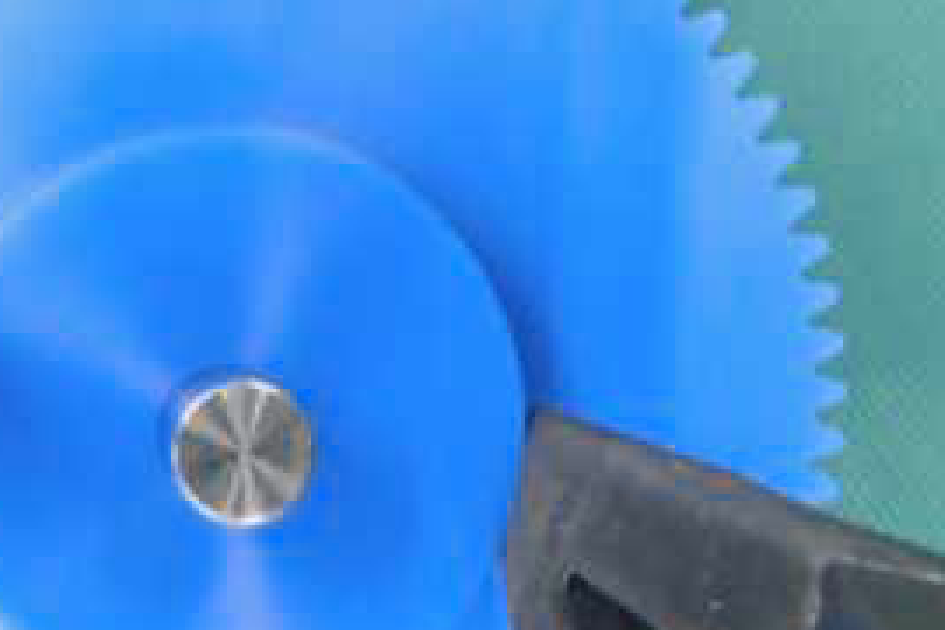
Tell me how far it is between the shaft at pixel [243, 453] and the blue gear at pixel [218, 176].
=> 2.2 cm
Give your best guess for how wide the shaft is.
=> 1.1 cm
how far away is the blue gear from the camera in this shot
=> 17.8 cm
